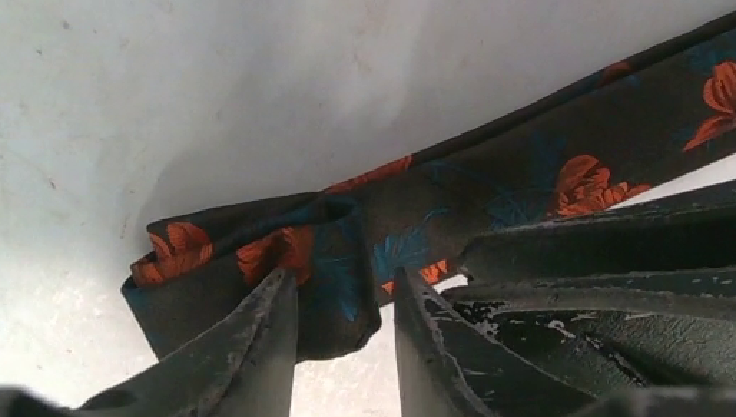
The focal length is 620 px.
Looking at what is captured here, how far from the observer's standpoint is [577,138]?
18.1 centimetres

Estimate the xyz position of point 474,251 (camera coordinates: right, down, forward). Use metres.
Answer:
(0.028, 0.011, 0.165)

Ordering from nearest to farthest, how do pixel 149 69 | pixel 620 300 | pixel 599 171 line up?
pixel 620 300 < pixel 149 69 < pixel 599 171

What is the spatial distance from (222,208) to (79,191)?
0.035m

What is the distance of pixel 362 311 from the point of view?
6.35 inches

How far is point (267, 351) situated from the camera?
0.301ft

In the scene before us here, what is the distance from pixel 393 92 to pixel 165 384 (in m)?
0.111

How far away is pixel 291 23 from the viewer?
15.2 cm

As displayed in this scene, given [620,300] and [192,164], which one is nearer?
[620,300]

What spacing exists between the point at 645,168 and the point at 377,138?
3.40 inches

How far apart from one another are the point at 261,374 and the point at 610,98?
141 mm

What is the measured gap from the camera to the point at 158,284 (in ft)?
0.471

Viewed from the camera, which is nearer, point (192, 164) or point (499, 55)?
point (192, 164)

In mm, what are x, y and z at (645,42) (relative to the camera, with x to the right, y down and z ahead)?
(88, -53, 197)

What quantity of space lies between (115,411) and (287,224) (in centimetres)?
8.7

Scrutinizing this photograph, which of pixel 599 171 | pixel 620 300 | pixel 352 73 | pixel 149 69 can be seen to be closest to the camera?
pixel 620 300

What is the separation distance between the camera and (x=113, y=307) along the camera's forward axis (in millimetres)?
156

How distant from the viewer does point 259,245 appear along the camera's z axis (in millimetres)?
146

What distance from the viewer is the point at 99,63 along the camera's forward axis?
137mm

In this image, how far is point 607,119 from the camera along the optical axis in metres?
0.184

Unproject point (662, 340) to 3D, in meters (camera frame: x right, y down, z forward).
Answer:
(0.056, 0.025, 0.118)

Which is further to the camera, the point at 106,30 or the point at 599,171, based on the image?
the point at 599,171

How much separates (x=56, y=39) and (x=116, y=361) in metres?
0.083
